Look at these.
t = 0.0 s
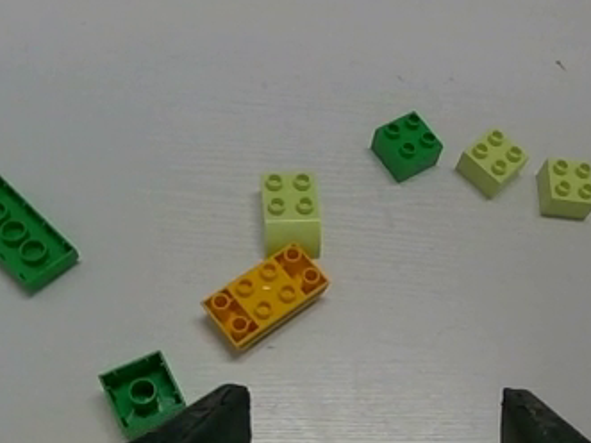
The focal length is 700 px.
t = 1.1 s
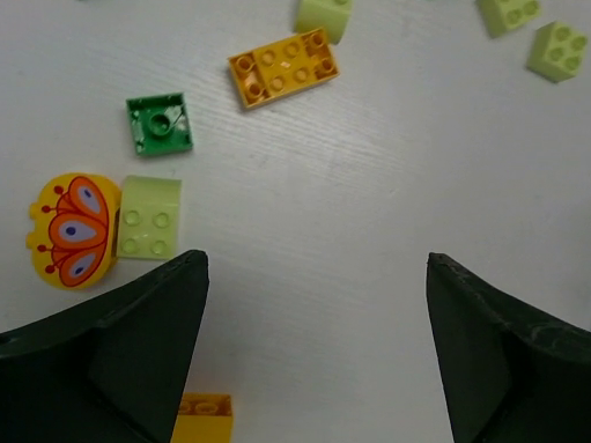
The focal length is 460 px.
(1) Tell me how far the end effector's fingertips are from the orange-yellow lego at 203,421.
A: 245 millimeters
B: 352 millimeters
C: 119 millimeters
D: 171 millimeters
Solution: D: 171 millimeters
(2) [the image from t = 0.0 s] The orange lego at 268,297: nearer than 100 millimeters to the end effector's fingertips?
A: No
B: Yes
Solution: A: No
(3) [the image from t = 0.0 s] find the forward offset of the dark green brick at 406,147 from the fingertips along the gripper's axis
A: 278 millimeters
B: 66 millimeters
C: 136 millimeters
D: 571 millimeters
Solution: A: 278 millimeters
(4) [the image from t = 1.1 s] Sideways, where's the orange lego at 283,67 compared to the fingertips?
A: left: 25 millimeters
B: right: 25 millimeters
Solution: A: left: 25 millimeters
